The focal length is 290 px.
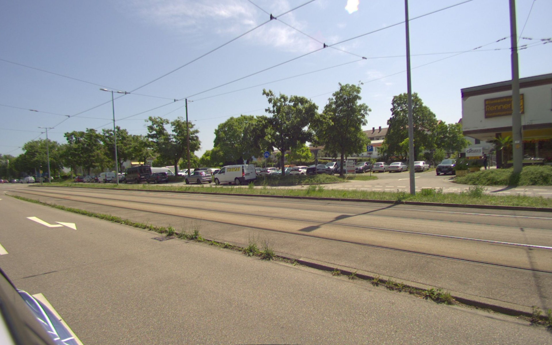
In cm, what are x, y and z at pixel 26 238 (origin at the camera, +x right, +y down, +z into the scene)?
(-633, 168, 740)

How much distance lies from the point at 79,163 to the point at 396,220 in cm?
7943

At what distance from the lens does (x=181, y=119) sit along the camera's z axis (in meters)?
42.5

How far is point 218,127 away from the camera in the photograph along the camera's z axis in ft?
226

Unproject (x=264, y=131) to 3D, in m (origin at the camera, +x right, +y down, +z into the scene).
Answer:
(-0.77, -3.99, 29.46)

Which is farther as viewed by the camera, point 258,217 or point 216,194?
point 216,194

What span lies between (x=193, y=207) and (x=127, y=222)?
12.7 feet

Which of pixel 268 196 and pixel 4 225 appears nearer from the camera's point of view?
pixel 4 225

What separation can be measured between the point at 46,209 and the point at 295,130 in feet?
62.6

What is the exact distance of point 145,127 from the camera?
4128cm

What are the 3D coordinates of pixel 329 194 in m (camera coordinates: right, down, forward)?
(2.58, 0.98, 12.77)

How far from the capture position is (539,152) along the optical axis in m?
25.9

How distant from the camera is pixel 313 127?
90.0 feet

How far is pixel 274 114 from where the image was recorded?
29.3 m

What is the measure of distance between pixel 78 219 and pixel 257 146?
68.7 ft

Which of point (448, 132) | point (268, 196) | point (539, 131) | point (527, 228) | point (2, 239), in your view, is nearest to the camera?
point (527, 228)

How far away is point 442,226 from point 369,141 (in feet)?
84.7

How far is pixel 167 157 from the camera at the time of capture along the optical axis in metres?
40.0

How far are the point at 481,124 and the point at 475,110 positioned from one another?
117 cm

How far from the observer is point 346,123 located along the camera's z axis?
104 feet

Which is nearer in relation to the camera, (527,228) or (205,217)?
(527,228)

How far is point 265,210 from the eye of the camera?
10.6 metres

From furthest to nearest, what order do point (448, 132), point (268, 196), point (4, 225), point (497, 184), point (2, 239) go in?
point (448, 132)
point (497, 184)
point (268, 196)
point (4, 225)
point (2, 239)
